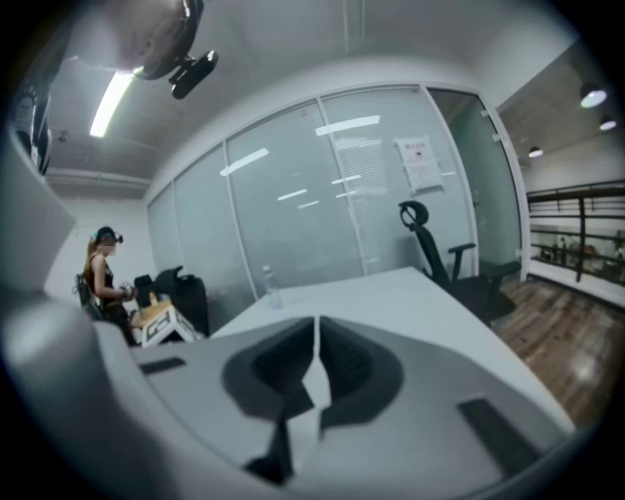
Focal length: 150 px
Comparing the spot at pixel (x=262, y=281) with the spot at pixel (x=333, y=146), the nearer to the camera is the spot at pixel (x=333, y=146).
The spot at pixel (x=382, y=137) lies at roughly 39.7 in from the camera.
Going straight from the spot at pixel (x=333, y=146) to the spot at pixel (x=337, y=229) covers 27.9 in.
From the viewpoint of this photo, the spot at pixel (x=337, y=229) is 46.4 in away.
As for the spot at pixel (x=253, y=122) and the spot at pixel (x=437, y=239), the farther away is the spot at pixel (x=253, y=122).
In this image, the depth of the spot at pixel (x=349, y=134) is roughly 41.8 in.
